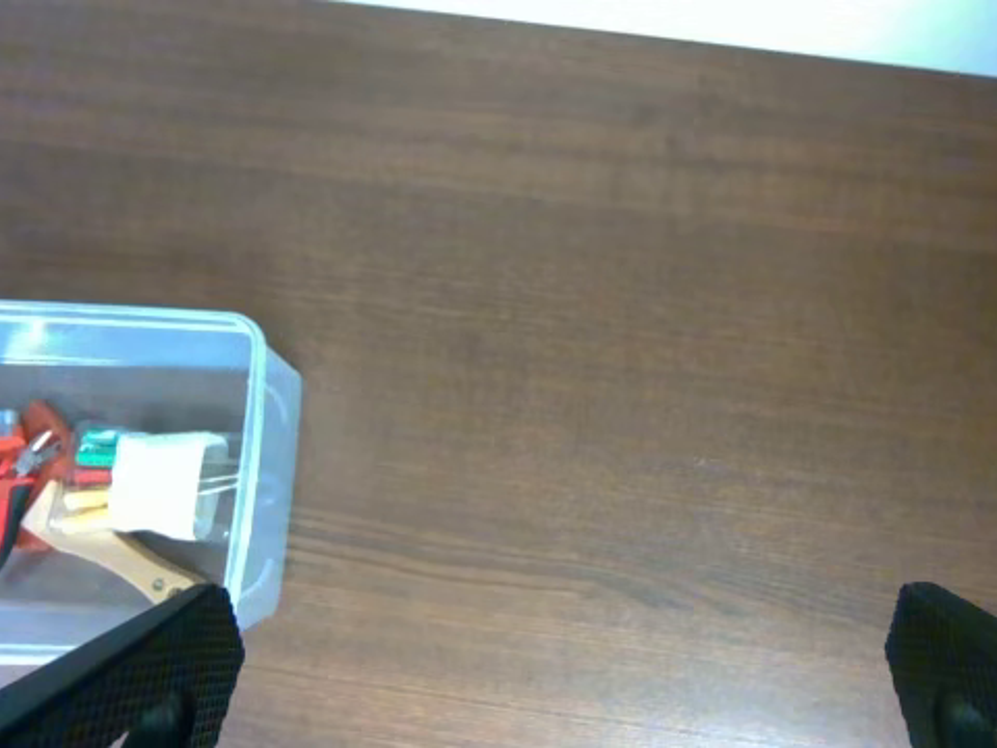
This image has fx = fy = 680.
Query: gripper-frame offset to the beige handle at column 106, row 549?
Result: left: 11.1 in, down: 8.0 in, forward: 10.3 in
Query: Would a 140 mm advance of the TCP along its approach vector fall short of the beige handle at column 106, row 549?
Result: yes
